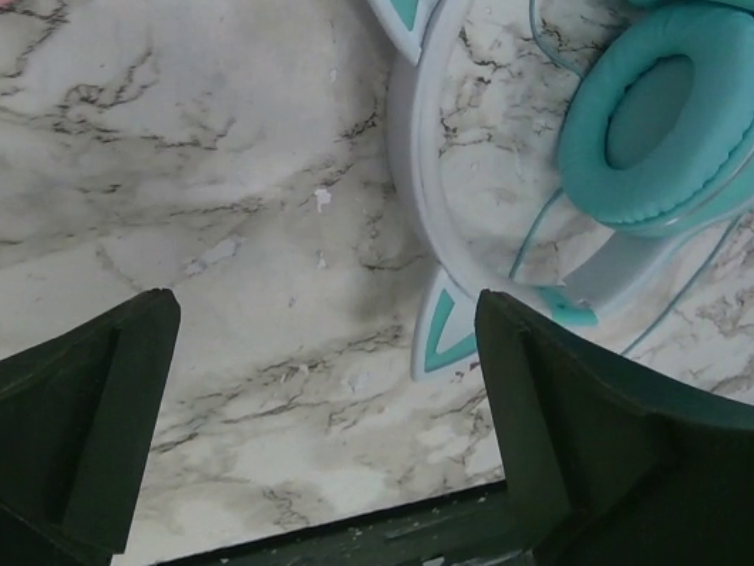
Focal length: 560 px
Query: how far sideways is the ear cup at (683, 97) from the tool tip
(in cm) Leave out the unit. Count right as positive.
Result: +12.8
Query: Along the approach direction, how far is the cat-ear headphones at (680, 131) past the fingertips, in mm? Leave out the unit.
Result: 66
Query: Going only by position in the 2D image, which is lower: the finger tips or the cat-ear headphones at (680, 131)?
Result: the finger tips
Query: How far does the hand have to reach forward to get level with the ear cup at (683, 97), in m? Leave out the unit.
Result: 0.084
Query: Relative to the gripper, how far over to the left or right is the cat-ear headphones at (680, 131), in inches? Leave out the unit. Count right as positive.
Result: +4.7
